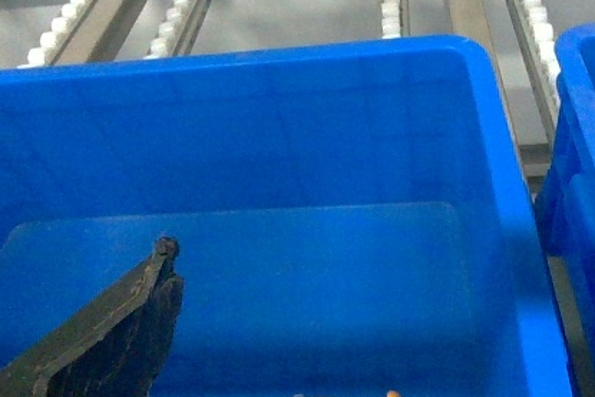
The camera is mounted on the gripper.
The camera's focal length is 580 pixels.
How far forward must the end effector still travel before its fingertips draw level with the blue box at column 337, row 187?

31.8 centimeters.

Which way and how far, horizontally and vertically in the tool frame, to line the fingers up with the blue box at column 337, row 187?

3.5 centimeters to the left and 19.9 centimeters down.

